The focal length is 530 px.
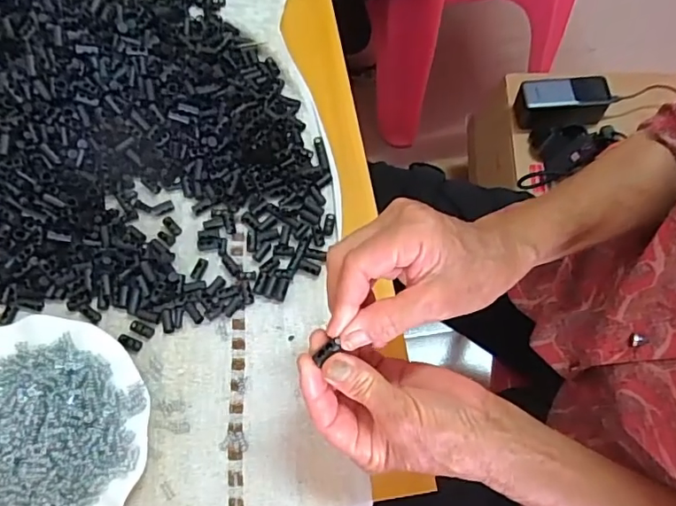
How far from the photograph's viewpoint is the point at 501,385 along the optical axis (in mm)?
574

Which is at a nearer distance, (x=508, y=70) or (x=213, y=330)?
(x=213, y=330)

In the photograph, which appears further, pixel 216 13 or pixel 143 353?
pixel 216 13

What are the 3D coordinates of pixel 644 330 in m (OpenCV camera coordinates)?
(0.204, 0.052, 0.346)

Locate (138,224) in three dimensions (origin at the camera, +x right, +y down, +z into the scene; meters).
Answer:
(-0.179, -0.024, 0.478)

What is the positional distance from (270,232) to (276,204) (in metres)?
0.028

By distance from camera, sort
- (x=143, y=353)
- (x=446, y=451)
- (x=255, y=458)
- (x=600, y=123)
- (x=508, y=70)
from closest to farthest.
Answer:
1. (x=446, y=451)
2. (x=255, y=458)
3. (x=143, y=353)
4. (x=600, y=123)
5. (x=508, y=70)

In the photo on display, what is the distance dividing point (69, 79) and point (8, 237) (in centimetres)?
14.5

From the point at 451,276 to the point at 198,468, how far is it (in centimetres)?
23.9

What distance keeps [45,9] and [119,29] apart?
2.60 inches

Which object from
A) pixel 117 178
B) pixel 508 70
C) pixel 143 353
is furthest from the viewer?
pixel 508 70

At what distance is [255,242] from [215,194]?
2.35 inches

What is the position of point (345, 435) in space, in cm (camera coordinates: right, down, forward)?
(0.5, 11.3, 31.8)

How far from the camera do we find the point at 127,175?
484 millimetres

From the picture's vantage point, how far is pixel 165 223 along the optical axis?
1.545ft

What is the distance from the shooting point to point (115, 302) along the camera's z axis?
0.441m

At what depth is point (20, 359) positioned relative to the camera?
40.4 cm

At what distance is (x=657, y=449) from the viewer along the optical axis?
309mm

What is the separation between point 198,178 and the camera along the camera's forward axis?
1.586ft

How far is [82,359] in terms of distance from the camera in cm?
40.0

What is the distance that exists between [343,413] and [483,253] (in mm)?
130

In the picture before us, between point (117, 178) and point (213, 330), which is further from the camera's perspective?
point (117, 178)

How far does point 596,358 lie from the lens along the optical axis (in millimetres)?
369
